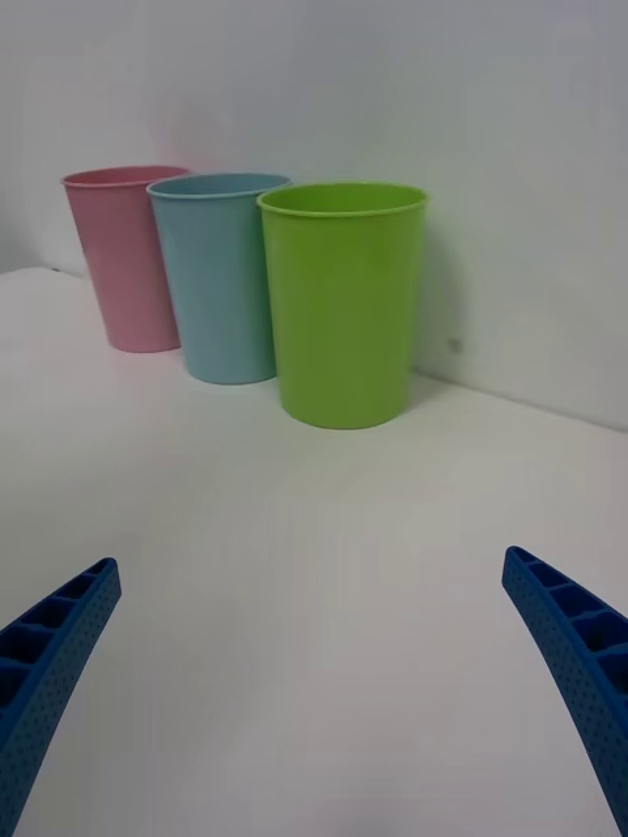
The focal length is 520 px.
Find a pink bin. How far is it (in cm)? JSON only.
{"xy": [117, 228], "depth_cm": 62.3}
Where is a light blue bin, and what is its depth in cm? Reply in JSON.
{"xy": [212, 245], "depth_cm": 54.0}
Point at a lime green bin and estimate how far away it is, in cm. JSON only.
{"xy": [340, 280], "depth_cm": 46.3}
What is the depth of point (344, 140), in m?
0.565
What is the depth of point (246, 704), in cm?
30.8
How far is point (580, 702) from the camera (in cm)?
9.6
